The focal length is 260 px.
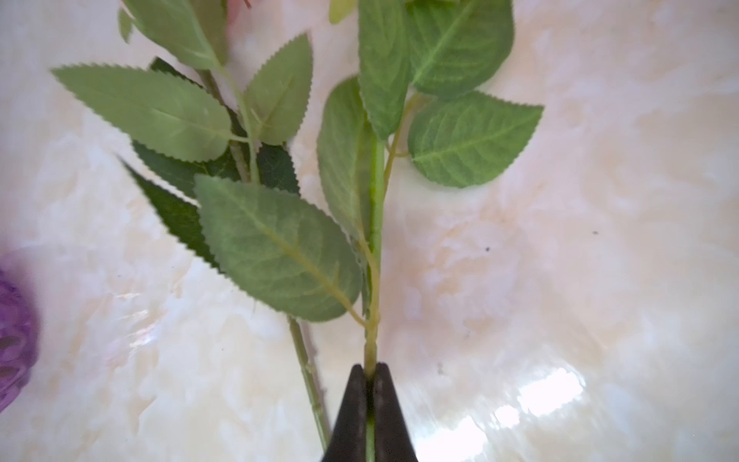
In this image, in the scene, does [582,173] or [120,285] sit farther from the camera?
[120,285]

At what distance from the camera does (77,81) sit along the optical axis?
3.35 inches

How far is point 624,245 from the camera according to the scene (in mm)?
96

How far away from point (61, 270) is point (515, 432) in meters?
0.26

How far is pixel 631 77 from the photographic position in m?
0.10

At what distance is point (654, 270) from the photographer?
9.4 centimetres

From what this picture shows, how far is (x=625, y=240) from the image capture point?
96 millimetres

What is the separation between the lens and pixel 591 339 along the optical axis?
3.87 inches

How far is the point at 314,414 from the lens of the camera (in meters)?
0.12

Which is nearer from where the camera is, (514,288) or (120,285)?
(514,288)

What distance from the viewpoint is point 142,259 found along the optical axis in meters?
0.14

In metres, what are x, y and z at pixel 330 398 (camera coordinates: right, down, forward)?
(-0.017, 0.073, 0.121)

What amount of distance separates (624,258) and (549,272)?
0.03 metres

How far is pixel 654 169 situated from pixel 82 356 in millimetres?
294

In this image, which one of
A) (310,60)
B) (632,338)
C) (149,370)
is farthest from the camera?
(149,370)

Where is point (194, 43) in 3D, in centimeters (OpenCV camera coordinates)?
(-6.7, -6.9, 10.1)

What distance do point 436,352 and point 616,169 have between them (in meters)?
0.10

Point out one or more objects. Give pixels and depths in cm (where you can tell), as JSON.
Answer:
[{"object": "leaves", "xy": [275, 247]}, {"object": "single green stem", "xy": [370, 343], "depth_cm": 9.1}, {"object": "marble table", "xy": [560, 240], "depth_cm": 10.0}]
